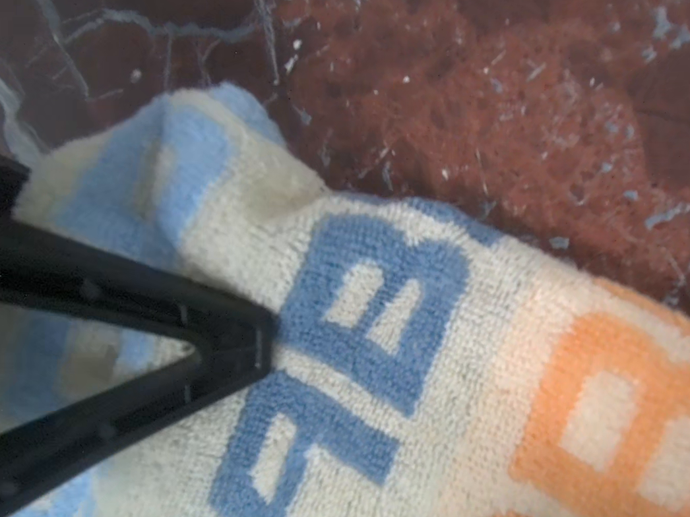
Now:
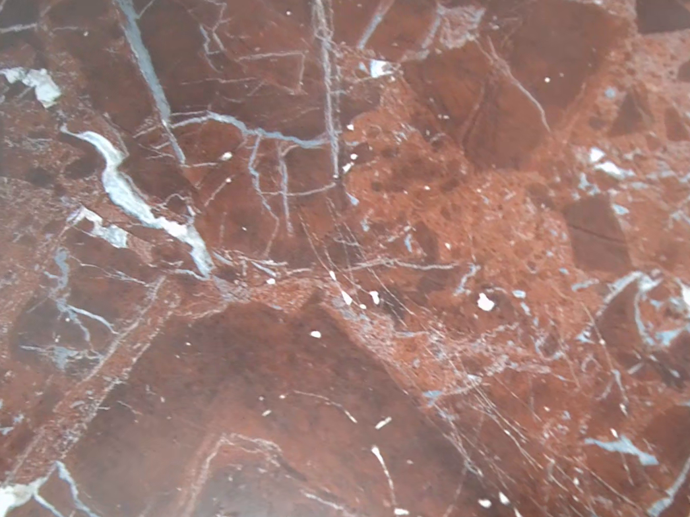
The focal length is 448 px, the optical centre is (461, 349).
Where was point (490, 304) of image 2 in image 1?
hidden
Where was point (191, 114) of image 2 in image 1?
[84, 18]
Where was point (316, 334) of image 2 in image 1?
hidden
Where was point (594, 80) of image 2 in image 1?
out of view
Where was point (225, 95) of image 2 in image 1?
out of view
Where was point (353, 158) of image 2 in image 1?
[297, 48]
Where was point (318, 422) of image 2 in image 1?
hidden
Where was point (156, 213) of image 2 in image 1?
hidden
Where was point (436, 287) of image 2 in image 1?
hidden
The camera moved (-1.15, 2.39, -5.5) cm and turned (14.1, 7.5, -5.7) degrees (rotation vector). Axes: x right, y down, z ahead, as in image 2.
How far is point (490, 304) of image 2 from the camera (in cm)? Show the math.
Same point in image 1: hidden, so can't triangulate
Estimated depth ≈ 16.4 cm
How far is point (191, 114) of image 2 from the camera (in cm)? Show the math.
Same point in image 1: (84, 18)
Lens distortion: small, but non-square pixels can throw off triangulation
Estimated depth ≈ 21.4 cm
